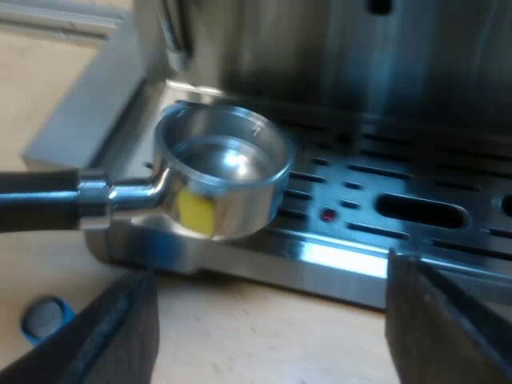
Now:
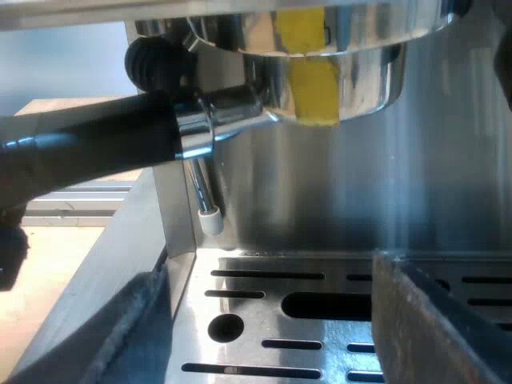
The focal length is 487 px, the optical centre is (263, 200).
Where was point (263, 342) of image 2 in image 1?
hidden
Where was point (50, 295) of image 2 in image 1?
[54, 101]
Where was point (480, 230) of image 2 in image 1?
[384, 96]
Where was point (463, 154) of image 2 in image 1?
[377, 32]
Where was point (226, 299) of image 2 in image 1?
hidden
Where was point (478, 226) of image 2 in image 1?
[383, 92]
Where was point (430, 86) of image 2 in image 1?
out of view
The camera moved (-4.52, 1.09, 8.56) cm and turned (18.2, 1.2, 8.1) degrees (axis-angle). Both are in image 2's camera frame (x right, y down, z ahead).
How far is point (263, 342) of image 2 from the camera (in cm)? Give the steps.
Match in image 1: hidden, so can't triangulate
Estimated depth ≈ 24.4 cm
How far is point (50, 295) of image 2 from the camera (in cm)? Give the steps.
Match in image 1: (54, 101)
Lens distortion: small
Without the rotation = (54, 101) rotated by (-18.2, -1.2, -8.1) degrees = (42, 288)
Disparity in x = 42 - 50 = -8 px, too small to triangulate
Estimated depth ≈ 37.2 cm
